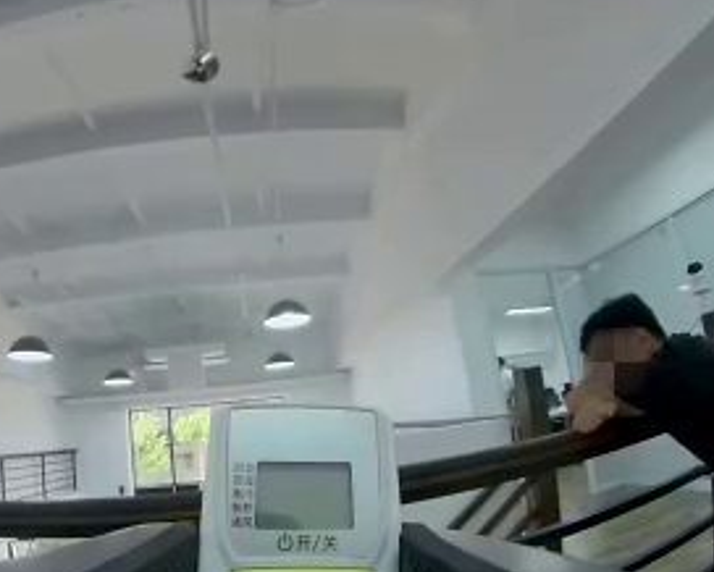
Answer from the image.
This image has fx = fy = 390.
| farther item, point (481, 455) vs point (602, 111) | Point (602, 111). |
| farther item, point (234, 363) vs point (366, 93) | Point (234, 363). |
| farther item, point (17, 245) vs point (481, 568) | Point (17, 245). |
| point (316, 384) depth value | 6.0 metres. |
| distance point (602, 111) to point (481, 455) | 1.7 metres. |
